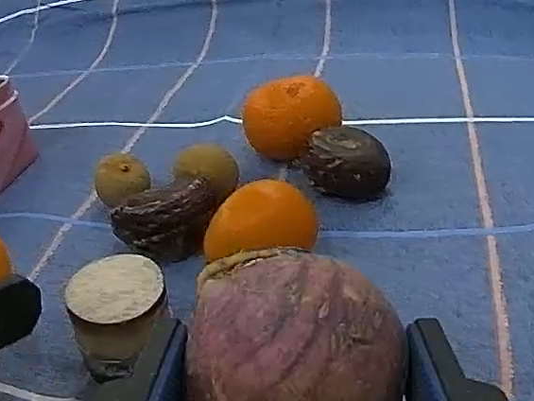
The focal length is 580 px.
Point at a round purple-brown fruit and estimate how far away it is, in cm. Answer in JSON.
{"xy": [292, 371], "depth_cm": 9.4}
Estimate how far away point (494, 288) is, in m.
0.188
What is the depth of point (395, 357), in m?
0.103
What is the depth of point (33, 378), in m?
0.173
